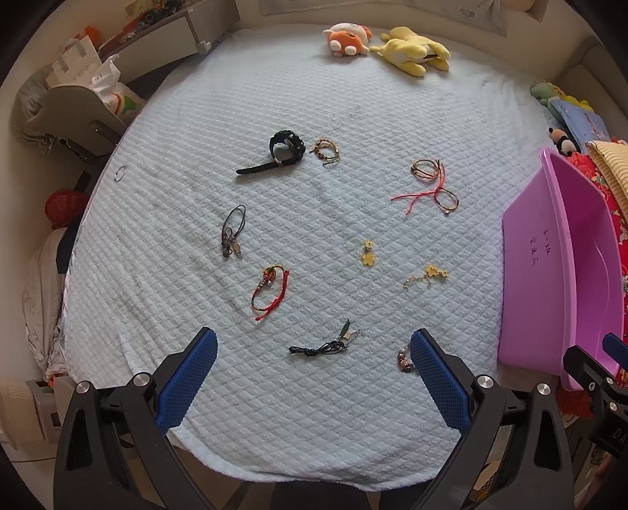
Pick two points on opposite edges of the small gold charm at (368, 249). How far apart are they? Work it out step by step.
Physical size ≈ 3.9 cm
Endpoints: (368, 240), (368, 265)
Apparent size = 265 - 240 = 25 px
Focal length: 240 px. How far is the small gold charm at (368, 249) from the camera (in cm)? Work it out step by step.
Distance = focal length · physical size / apparent size = 240 · 3.9 / 25 = 37.4 cm
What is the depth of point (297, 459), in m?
0.275
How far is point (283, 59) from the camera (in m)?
0.559
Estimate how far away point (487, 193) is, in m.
0.390
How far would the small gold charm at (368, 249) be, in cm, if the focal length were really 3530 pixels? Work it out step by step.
Distance = focal length · physical size / apparent size = 3530 · 3.9 / 25 = 550.7 cm
